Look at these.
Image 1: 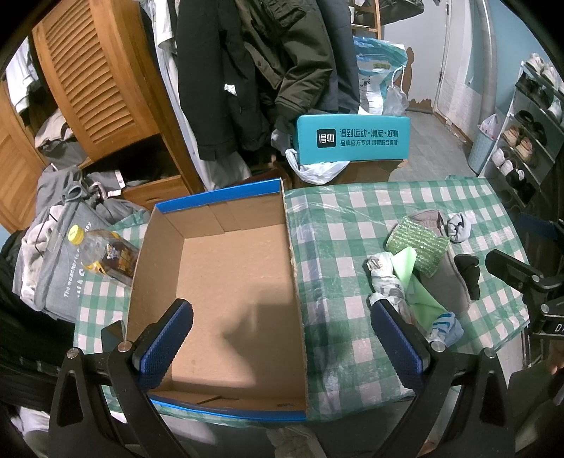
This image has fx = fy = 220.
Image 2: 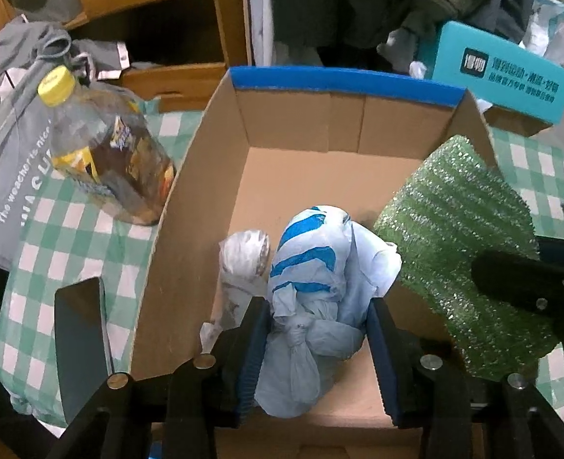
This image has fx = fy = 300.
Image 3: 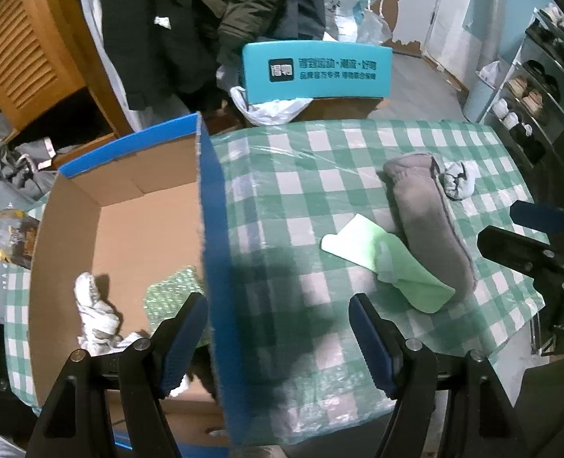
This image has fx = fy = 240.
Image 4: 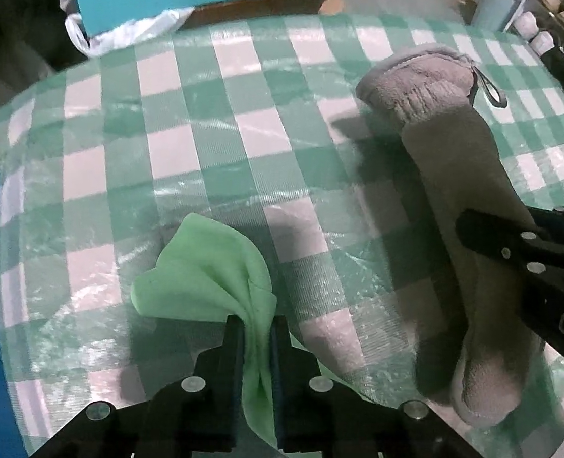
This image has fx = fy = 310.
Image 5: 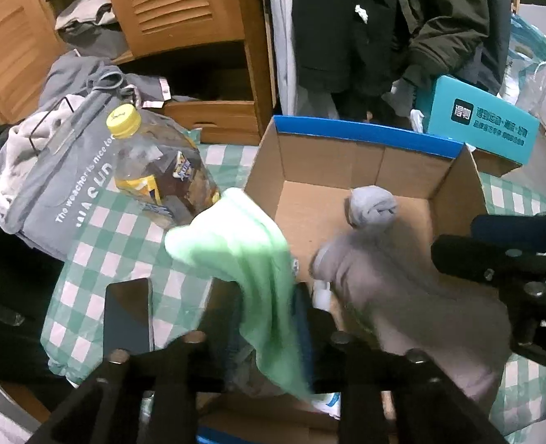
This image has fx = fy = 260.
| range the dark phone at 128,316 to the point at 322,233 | 27.0 cm |
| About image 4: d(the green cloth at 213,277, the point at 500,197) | 13.3 cm |
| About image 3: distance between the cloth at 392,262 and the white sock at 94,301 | 36.8 cm |
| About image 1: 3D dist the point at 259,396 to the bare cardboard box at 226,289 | 18.5 cm |
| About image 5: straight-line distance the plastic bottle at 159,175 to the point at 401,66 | 56.9 cm |
